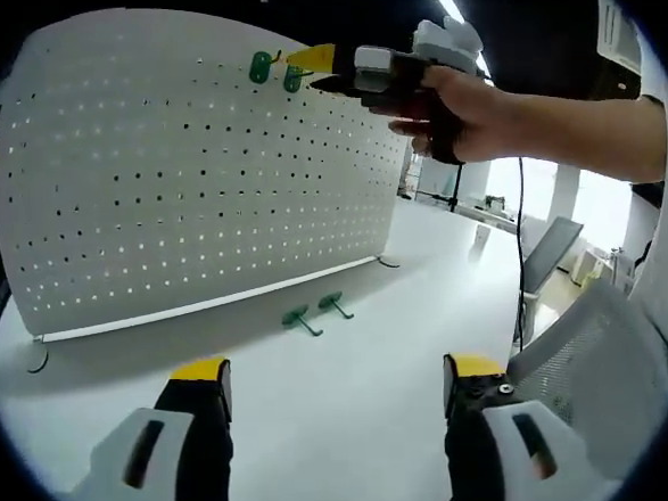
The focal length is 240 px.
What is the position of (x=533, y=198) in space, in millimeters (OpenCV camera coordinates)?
(4321, -1109, 3804)

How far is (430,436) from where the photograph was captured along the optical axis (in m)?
0.163

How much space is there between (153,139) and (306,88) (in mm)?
211

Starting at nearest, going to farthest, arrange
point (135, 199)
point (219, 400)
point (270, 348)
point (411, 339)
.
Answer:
point (219, 400) → point (135, 199) → point (270, 348) → point (411, 339)

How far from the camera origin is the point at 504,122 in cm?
14.0

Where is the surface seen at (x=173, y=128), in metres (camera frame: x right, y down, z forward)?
(-0.168, -0.127, 0.186)

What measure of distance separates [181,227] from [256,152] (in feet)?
0.422

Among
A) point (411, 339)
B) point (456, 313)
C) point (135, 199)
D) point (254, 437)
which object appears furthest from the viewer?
point (456, 313)

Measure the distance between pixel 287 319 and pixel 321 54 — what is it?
301mm

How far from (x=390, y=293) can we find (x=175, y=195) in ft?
1.224

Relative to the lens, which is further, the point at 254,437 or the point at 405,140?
the point at 405,140

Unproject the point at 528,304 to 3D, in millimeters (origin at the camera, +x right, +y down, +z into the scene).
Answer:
(751, 212, 688)

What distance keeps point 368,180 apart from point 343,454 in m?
0.430

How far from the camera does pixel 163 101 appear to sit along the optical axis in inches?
6.46

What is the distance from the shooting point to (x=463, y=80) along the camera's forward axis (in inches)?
5.69

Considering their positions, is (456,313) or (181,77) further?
(456,313)

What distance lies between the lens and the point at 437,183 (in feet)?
15.381

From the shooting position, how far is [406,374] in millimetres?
245

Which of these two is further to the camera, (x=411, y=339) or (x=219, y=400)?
(x=411, y=339)

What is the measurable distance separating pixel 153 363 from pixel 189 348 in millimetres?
50

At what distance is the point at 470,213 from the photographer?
3.137 meters

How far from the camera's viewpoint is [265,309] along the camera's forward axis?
32.5 cm

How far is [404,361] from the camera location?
0.265 metres
